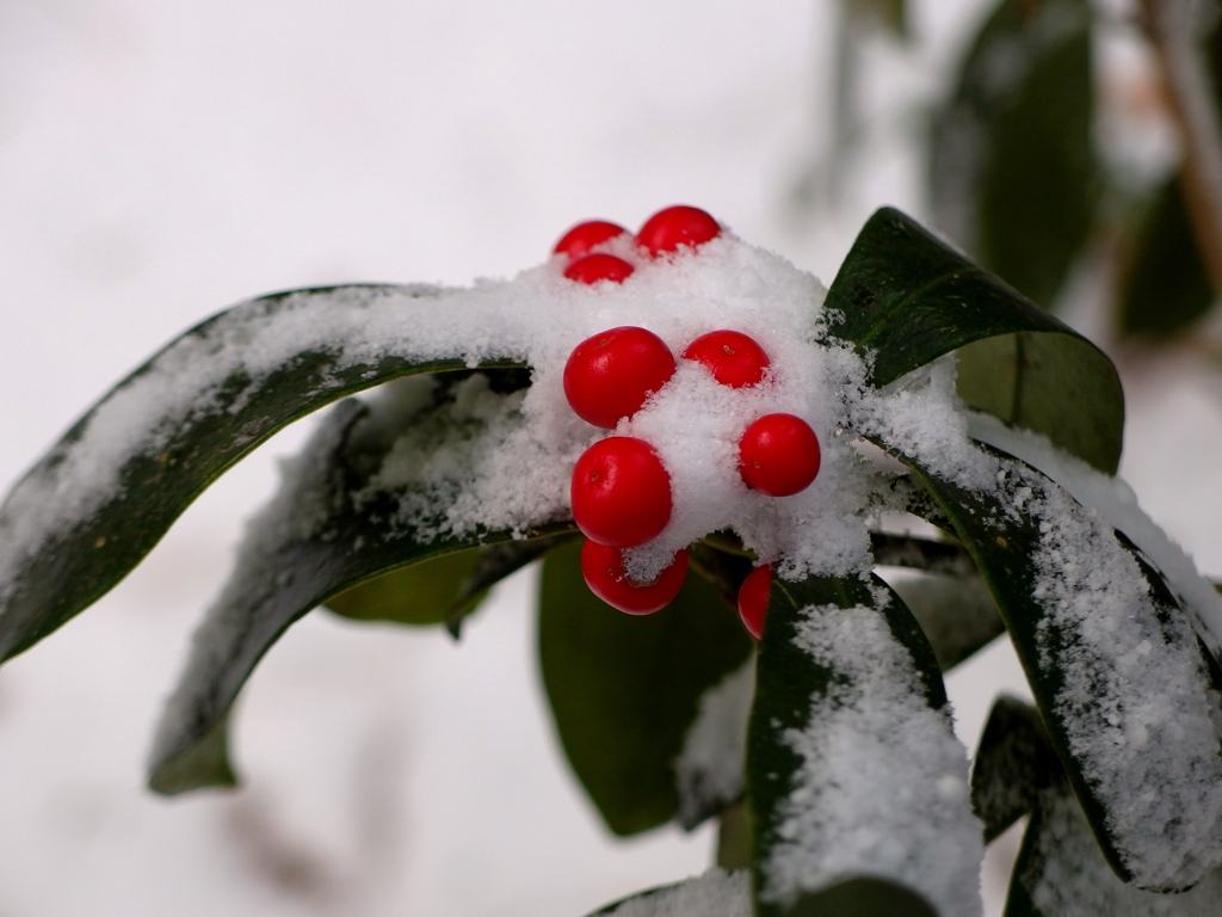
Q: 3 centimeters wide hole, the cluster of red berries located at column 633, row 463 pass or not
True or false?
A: true
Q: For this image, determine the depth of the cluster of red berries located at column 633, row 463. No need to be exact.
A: 11 centimeters
